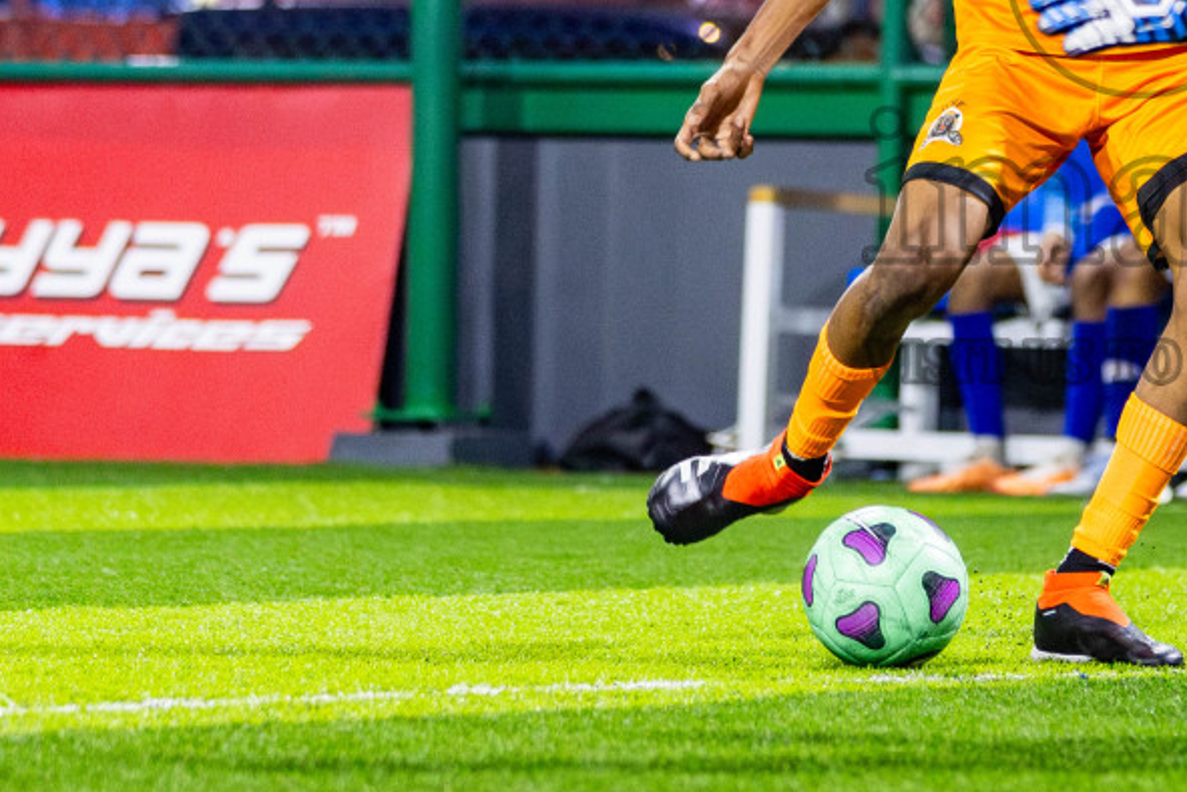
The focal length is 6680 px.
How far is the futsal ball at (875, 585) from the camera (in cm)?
1088.8
